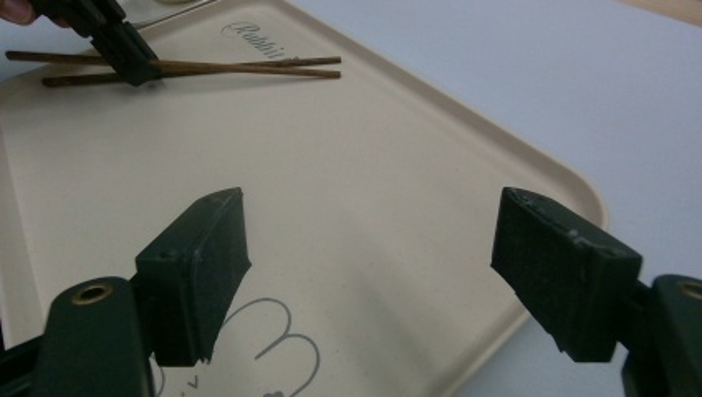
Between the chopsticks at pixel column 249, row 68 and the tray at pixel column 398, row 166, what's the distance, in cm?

15.2

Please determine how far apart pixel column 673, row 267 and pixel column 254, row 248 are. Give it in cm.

20.5

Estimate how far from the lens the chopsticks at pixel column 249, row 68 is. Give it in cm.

28.4

